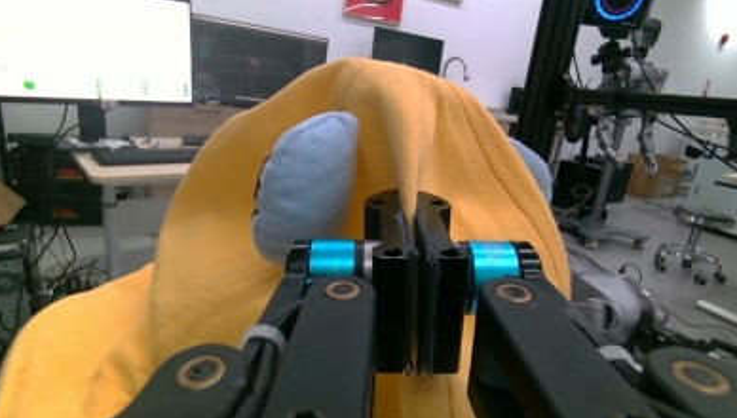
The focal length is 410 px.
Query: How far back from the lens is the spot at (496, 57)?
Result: approximately 3.68 meters
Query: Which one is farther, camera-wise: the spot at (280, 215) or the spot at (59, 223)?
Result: the spot at (59, 223)
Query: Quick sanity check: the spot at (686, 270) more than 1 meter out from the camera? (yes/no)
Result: yes
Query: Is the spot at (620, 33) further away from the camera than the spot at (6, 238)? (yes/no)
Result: no
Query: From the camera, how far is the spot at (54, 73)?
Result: approximately 1.22 meters
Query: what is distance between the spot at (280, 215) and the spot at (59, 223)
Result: approximately 2.68 meters
